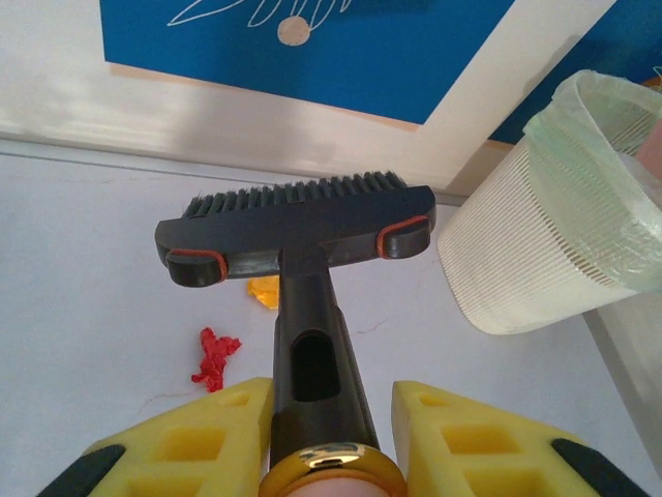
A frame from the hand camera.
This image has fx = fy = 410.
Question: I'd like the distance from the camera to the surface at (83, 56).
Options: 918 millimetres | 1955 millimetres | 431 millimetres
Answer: 431 millimetres

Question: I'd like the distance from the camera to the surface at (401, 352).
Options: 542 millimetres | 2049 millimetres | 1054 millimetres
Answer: 542 millimetres

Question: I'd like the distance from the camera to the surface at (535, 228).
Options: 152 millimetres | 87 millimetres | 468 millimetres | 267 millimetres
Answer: 468 millimetres

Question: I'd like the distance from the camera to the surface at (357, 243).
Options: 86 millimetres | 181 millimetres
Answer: 181 millimetres

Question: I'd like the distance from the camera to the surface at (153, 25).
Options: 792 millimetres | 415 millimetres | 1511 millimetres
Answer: 415 millimetres

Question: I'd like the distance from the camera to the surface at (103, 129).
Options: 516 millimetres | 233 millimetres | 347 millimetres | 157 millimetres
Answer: 516 millimetres

